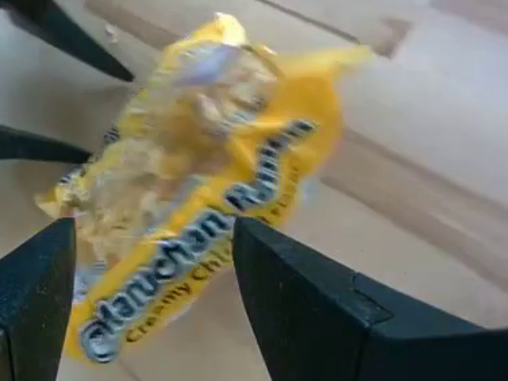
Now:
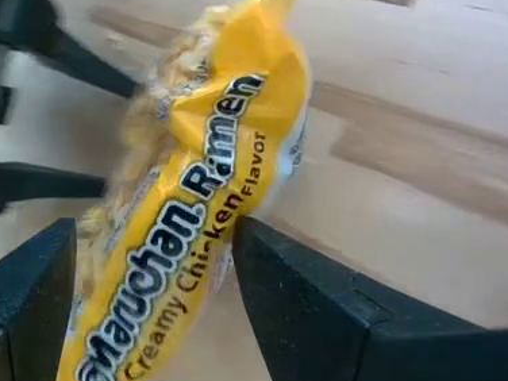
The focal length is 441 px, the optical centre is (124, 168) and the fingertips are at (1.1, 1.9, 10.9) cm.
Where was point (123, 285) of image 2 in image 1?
[146, 268]
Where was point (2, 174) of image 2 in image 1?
out of view
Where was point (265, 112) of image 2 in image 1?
[304, 151]
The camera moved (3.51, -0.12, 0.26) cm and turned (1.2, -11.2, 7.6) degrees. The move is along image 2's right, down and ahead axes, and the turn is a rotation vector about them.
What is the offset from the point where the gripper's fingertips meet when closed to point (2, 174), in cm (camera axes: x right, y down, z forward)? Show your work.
Match in image 1: out of view, so can't triangulate
Depth by eye: about 20.0 cm
Right of the camera = (x - centre x) * depth / focal length = (2 - 124) * 20.0 / 441 = -5.5 cm
Down from the camera = (y - centre y) * depth / focal length = (174 - 168) * 20.0 / 441 = 0.3 cm
Offset = (right, down, depth) - fingertips = (-5.5, 0.3, 20.0) - (1.1, 1.9, 10.9) = (-6.6, -1.6, 9.1) cm
Between the fingers? no
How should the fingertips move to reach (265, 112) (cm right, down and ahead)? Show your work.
Match in image 1: (304, 151)
Lens distortion: small
Corrected for the turn = (304, 151) rotated by (-1.2, 11.2, -7.6) degrees = (410, 127)
Parallax in x = 410 - 265 = 145 px
Pixels from centre = 410 - 124 = 286 px
Depth = (focal length * move right - pixels from centre * move ahead) / parallax = (441 * 3.51 - 286 * 0.26) / 145 = (1547.91 - 74.36) / 145 = 1473.55 / 145 = 10.2 cm
Right of the camera = (x - centre x) * depth / focal length = (265 - 124) * 10.2 / 441 = 3.3 cm
Down from the camera = (y - centre y) * depth / focal length = (112 - 168) * 10.2 / 441 = -1.3 cm
Offset = (right, down, depth) - fingertips = (3.3, -1.3, 10.2) - (1.1, 1.9, 10.9) = (2.2, -3.2, -0.7) cm
Between the fingers? no
